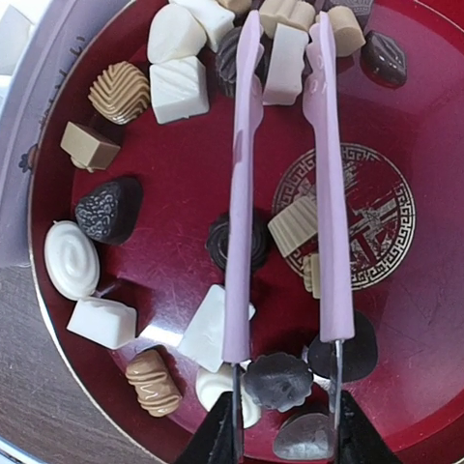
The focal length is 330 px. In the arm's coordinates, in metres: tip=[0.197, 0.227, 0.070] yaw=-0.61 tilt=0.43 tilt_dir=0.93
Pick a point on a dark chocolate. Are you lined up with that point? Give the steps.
Dark chocolate: at (278, 379)
Going straight down, the gripper lands at: (284, 359)
Error right in the image ≈ -0.003 m
Error up in the image ≈ -0.010 m
Image right, in the arm's axes = (cos(yaw), sin(yaw)) = (cos(-0.61), sin(-0.61)) = (0.820, -0.573)
Image up, in the arm's axes = (-sin(yaw), cos(yaw)) = (0.573, 0.820)
Move = error right * image right + error up * image up = -0.003 * (0.820, -0.573) + (-0.010) * (0.573, 0.820) = (-0.008, -0.006) m
Target = tip + move = (0.197, 0.227) + (-0.008, -0.006) = (0.189, 0.221) m
Distance to move = sqrt((-0.008)^2 + (-0.006)^2) = 0.010 m
Lined up (within 0.02 m)? 0.010 < 0.02, so yes
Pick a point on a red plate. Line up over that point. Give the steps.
Red plate: at (463, 155)
Going straight down, the gripper lands at: (284, 359)
Error right in the image ≈ 0.098 m
Error up in the image ≈ 0.094 m
Image right, in the arm's axes = (cos(yaw), sin(yaw)) = (cos(-0.61), sin(-0.61)) = (0.820, -0.573)
Image up, in the arm's axes = (-sin(yaw), cos(yaw)) = (0.573, 0.820)
Move = error right * image right + error up * image up = 0.098 * (0.820, -0.573) + 0.094 * (0.573, 0.820) = (0.134, 0.021) m
Target = tip + move = (0.197, 0.227) + (0.134, 0.021) = (0.331, 0.248) m
Distance to move = sqrt(0.134^2 + 0.021^2) = 0.136 m
Lined up before moving (within 0.02 m)? 0.136 >= 0.02, so no
